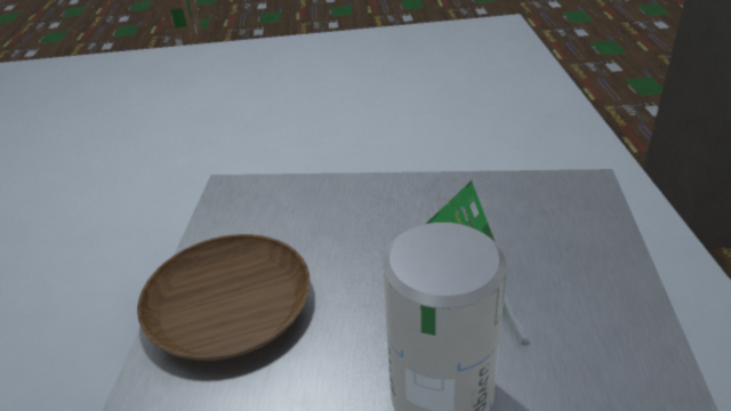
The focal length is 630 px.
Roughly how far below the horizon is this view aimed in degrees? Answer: 37
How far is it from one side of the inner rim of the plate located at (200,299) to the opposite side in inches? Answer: 4.9
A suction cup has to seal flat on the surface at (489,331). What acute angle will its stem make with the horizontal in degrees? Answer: 0
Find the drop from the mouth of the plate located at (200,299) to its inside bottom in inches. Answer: 0.5
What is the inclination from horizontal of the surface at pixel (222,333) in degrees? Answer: 0
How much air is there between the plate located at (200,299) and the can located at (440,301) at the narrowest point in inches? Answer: 3.2
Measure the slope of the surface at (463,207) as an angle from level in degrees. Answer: 65
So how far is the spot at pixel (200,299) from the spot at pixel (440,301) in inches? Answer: 9.6
